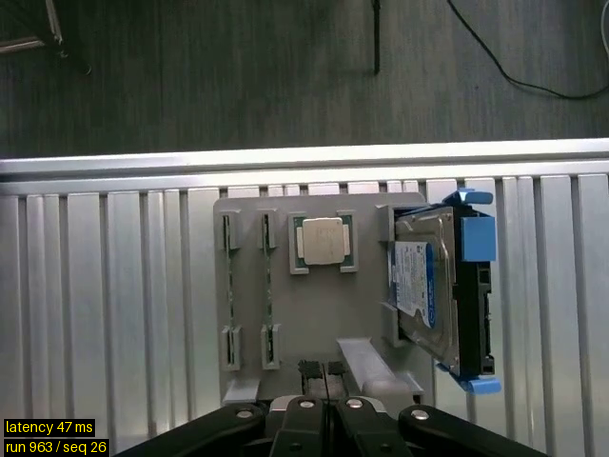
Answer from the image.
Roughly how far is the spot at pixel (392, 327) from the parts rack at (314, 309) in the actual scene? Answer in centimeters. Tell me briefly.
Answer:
Approximately 7.6 cm.
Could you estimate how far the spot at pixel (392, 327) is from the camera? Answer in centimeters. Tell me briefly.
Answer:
Close to 33.2 cm.
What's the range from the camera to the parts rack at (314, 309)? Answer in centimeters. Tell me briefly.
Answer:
36.4 cm or so.
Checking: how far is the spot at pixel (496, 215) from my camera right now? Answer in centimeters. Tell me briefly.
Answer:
Approximately 37.9 cm.
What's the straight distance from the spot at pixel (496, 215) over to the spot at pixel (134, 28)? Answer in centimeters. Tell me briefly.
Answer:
The distance is about 129.2 cm.
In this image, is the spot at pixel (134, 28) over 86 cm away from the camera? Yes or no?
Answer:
Yes.
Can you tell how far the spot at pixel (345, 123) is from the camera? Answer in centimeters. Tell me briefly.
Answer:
Depth: 122.8 cm.
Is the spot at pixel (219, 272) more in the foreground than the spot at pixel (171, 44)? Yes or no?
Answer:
Yes.
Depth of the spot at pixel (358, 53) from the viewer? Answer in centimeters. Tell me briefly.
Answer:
Looks like 124.2 cm.
